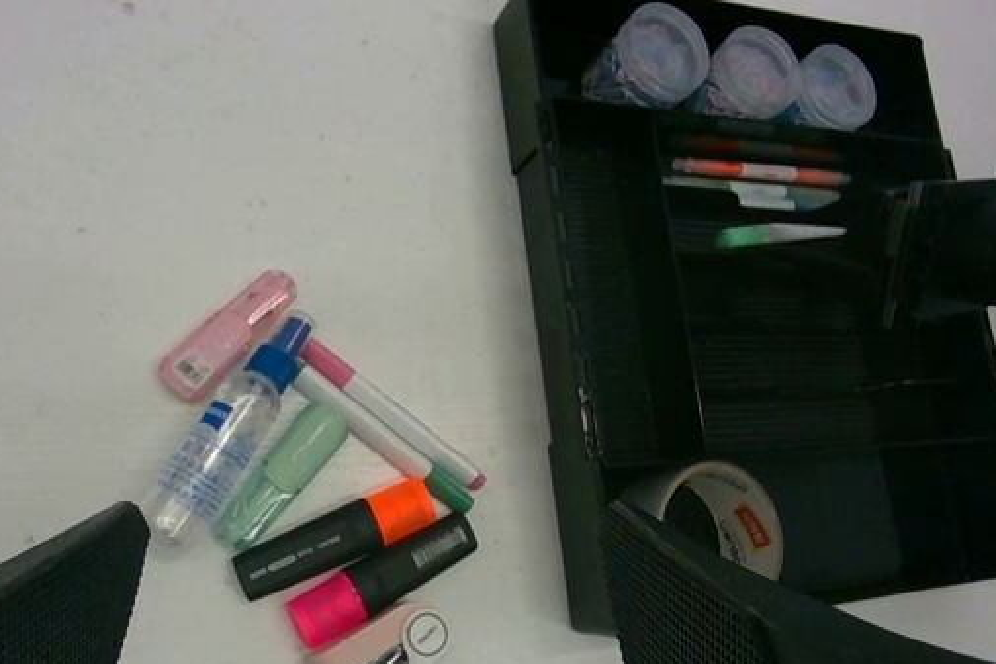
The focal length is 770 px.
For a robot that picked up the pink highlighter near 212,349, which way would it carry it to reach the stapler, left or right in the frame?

right

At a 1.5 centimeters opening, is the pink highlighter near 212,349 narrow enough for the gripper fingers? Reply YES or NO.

NO

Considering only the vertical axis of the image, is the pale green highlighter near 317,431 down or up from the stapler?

up

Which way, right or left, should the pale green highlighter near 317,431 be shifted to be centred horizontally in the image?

right

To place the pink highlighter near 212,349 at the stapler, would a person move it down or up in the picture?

down

